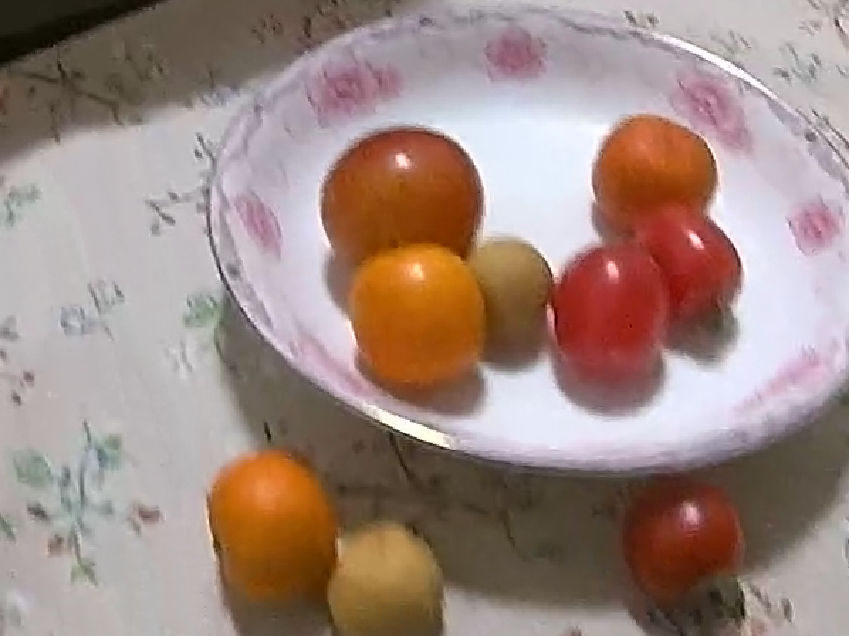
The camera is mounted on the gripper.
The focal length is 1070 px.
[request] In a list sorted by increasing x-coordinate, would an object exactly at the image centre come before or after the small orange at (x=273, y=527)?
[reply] after
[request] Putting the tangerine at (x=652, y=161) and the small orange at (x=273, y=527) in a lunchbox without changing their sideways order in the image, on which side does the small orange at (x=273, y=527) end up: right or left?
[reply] left
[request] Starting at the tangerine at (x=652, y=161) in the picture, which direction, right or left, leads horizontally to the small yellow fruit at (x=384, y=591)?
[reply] left
